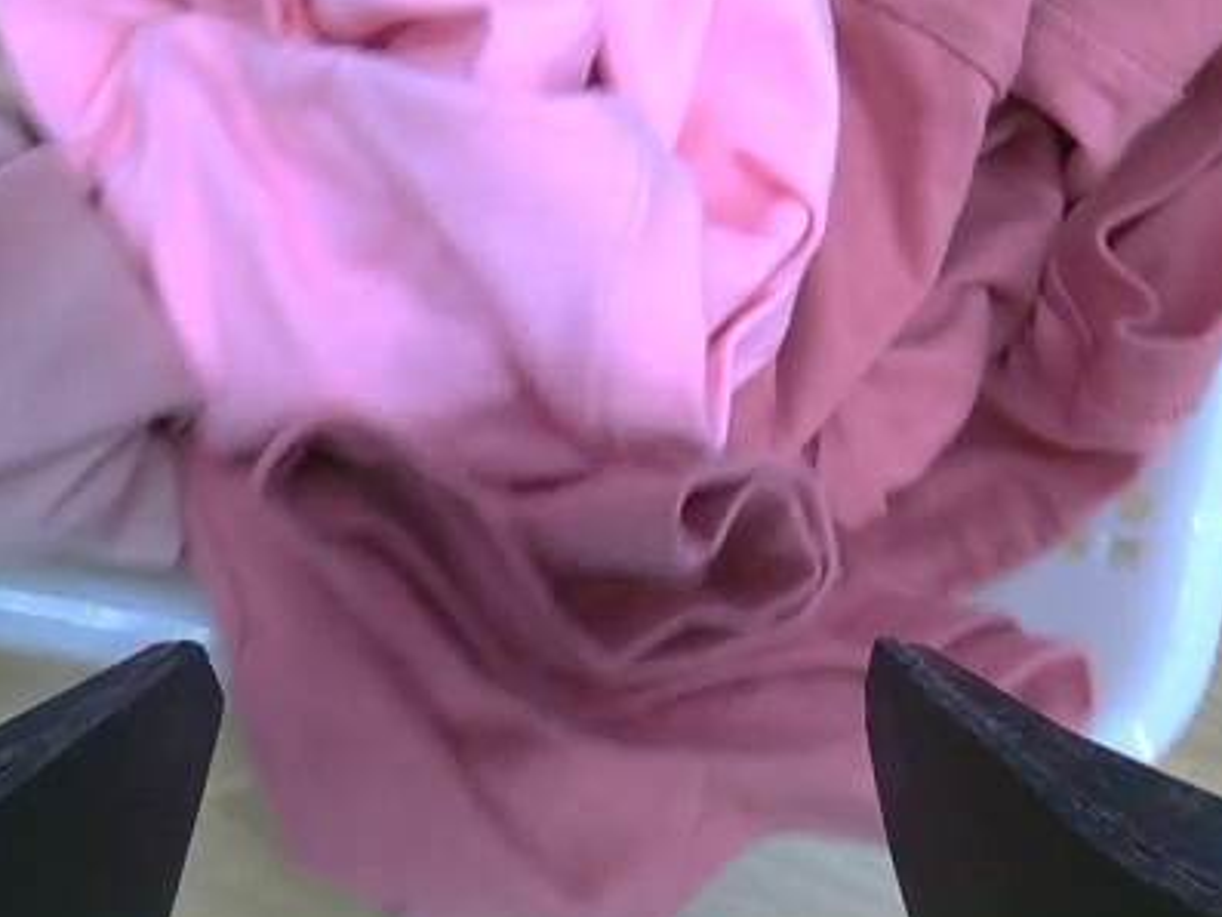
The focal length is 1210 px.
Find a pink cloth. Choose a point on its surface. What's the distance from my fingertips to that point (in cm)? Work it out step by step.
Where the fingertips would meet: at (539, 665), depth ≈ 14.9 cm
Pink cloth: at (438, 78), depth ≈ 16.9 cm
Forward = object depth - fingertip depth = 16.9 - 14.9 = 2.0 cm
Right of the fingertips ≈ -1.5 cm
Down from the fingertips ≈ -8.0 cm
Straight-line distance = √(forward² + right² + down²) = √(2.0² + (-1.5)² + (-8.0)²) = 8.4 cm
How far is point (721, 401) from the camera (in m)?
0.187
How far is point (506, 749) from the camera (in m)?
0.194
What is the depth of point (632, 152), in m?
0.170
